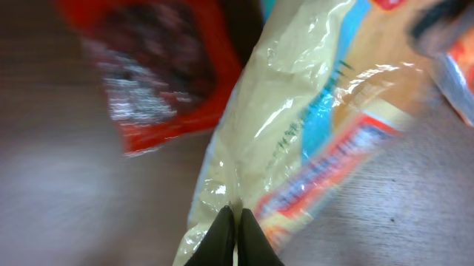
Operator: In the photo, does the bag at pixel (329, 96) lie right or left of the crinkled red packet?
Robot: right
Operator: Picture-wise, is the crinkled red packet up or down from the bag at pixel (329, 96)?
Robot: up
